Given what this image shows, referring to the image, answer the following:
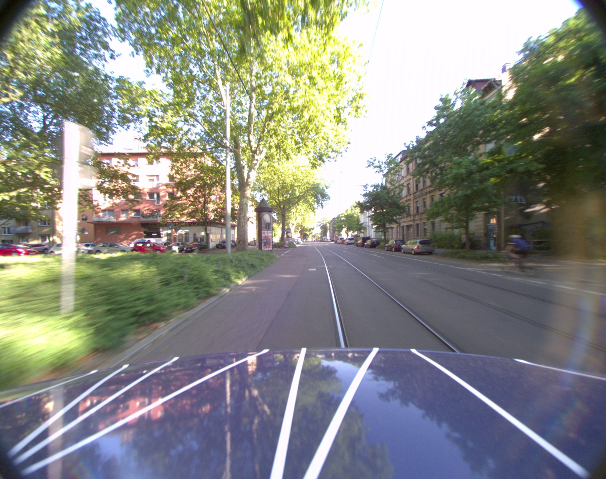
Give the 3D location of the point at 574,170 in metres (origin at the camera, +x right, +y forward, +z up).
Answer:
(15.50, 12.22, 4.10)

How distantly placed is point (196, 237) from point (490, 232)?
1531 inches

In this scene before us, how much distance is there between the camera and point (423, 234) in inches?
1224

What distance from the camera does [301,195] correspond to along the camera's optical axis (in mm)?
37257

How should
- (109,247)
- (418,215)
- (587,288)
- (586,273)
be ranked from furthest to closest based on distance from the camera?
(418,215) → (109,247) → (586,273) → (587,288)

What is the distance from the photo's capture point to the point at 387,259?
16.3 meters

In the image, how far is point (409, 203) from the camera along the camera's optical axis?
114 ft

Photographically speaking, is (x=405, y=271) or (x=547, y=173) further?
(x=547, y=173)

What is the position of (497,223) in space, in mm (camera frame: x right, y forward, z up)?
(16968, 18633, 1623)

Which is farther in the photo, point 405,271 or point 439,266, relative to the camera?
point 439,266

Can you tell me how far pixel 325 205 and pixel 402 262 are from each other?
24189 millimetres

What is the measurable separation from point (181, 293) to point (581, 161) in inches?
820

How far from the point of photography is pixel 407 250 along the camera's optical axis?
21.5m

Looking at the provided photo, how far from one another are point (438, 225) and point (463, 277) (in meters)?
21.8

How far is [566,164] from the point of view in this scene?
13.2m

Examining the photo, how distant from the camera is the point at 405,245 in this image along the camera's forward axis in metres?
22.2

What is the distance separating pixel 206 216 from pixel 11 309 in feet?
93.2

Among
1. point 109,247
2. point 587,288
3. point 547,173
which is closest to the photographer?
point 587,288

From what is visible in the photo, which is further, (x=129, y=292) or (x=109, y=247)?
(x=109, y=247)

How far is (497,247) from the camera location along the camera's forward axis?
18.7 metres

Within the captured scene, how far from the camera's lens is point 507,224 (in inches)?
717

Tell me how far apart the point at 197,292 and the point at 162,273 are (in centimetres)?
118

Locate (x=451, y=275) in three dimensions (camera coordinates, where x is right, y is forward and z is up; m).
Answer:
(6.32, 9.12, -1.43)
